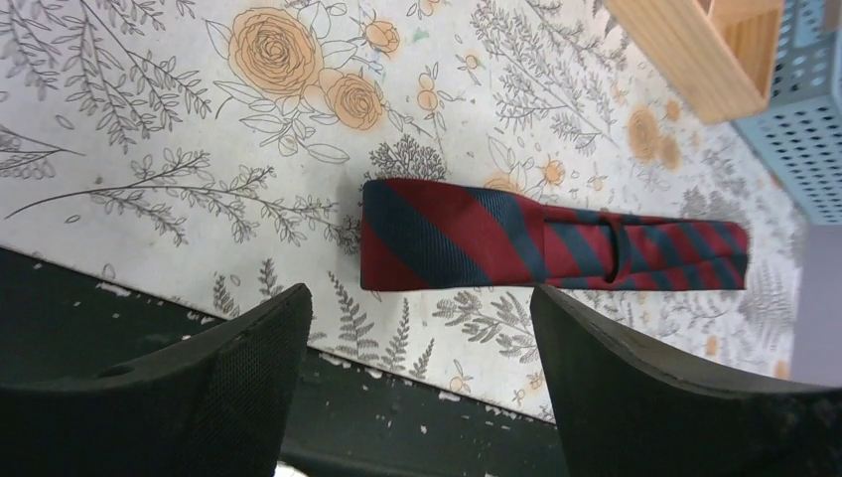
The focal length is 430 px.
What is the separation between the fingertips and the wooden organizer at (706, 40)? Use mm. Answer in a sentence.
Answer:
The separation between the fingertips and the wooden organizer at (706, 40) measures 321mm.
Give the distance from the end effector fingertips to the floral table cover at (206, 116). Use mm. Answer in a sentence.
Answer:
The distance from the fingertips to the floral table cover at (206, 116) is 114mm.
